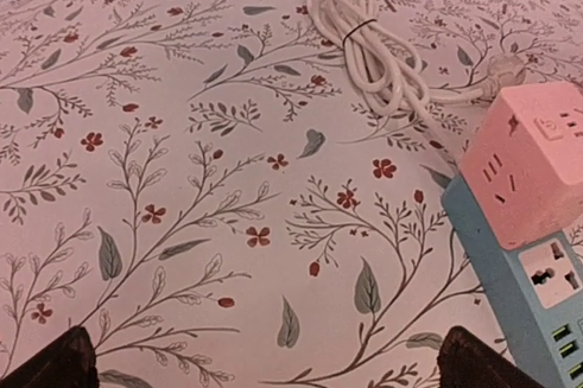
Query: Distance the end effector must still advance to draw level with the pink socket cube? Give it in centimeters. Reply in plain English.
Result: Looks like 6.8 centimeters.
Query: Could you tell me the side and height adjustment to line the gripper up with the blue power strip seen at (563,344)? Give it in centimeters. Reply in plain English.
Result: Jog 14.2 centimeters to the right and 5.8 centimeters down.
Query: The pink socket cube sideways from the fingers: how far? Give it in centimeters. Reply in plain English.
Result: My estimate is 11.7 centimeters to the right.
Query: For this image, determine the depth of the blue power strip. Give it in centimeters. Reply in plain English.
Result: Its depth is about 14.3 centimeters.
